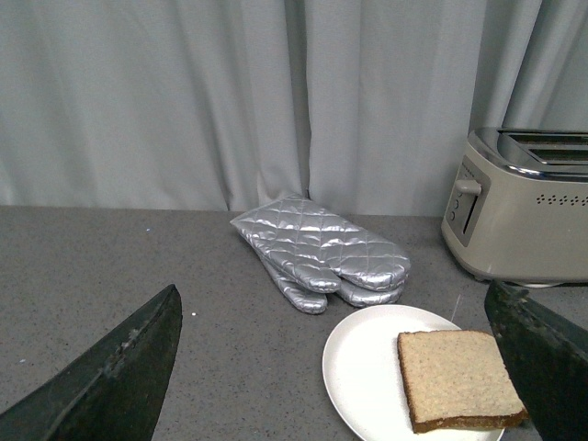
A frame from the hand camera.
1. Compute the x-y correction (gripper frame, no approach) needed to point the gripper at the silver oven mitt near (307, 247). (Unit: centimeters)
Right by 1.0 centimeters and down by 23.2 centimeters.
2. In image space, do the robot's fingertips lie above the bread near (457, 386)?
Yes.
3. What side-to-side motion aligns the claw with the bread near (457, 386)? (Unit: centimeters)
Right by 15.7 centimeters.
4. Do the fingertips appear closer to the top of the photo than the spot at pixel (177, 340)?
Yes.
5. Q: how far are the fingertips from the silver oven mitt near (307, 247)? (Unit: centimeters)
44.0 centimeters.
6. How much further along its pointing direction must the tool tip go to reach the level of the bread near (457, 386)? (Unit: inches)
6.3 inches.
